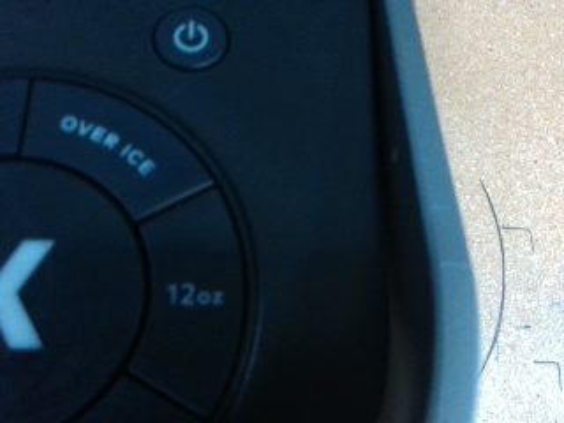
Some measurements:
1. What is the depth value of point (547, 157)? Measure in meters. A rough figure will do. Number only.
0.43
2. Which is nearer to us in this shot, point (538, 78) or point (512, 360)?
point (512, 360)
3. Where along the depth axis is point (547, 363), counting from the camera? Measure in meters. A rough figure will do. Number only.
0.39
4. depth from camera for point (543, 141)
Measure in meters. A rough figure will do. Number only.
0.43
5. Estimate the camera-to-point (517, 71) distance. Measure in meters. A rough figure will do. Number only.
0.45
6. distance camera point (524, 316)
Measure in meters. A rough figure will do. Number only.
0.39
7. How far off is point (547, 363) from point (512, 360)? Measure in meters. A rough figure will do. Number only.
0.03
